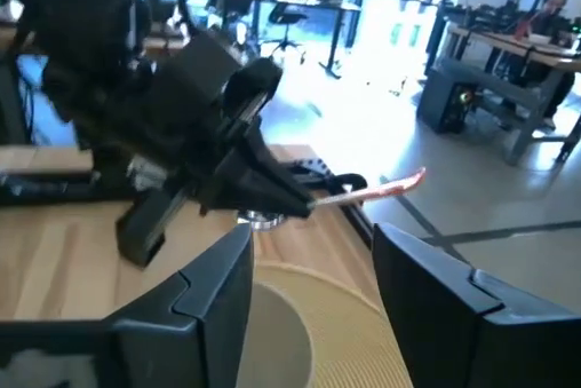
<question>In the eye-in-hand camera, how far vertically is the round woven placemat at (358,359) from the gripper's approach line? Roughly is fine. Say it as you would aloud.</question>
<answer>Down twenty-seven centimetres</answer>
<question>What forward distance along the approach axis separates the fingertips from the round woven placemat? Roughly is fine. Say it as you would aloud.</question>
<answer>Twenty-one centimetres</answer>
<question>What left-right shift would put the TCP in line with the round woven placemat? Roughly is fine. Say it as you would aloud.</question>
<answer>Right seven centimetres</answer>
